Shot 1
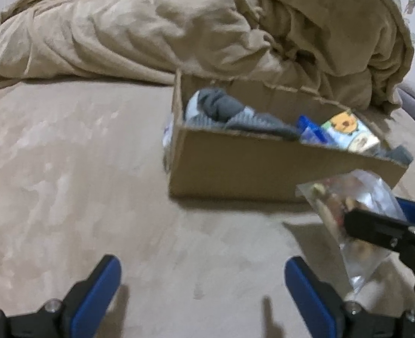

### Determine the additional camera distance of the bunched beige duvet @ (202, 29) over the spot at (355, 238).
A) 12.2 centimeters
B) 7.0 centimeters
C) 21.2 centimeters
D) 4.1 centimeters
C)

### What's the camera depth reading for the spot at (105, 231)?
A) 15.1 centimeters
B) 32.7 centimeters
A)

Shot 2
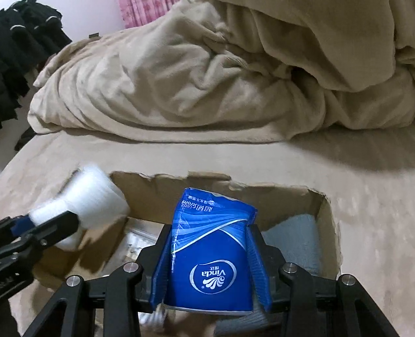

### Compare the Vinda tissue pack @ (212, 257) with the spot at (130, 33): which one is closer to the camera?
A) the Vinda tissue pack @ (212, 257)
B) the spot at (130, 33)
A)

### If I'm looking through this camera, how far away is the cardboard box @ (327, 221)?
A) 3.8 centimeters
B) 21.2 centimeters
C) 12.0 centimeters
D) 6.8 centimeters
C)

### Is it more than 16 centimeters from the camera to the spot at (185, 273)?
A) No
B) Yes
A)

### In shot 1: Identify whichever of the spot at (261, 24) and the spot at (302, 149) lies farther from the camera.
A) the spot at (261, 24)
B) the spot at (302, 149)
A)

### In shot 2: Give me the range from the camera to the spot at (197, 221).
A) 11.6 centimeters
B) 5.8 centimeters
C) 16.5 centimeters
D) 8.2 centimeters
A)

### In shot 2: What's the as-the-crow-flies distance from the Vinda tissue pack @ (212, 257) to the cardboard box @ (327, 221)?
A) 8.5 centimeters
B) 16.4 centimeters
A)

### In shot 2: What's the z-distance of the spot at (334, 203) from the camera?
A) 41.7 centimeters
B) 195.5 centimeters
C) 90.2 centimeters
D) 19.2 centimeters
D)

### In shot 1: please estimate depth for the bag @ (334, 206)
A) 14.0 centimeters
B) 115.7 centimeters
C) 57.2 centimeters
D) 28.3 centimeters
A)

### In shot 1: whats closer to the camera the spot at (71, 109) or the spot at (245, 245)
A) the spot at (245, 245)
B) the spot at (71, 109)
A)

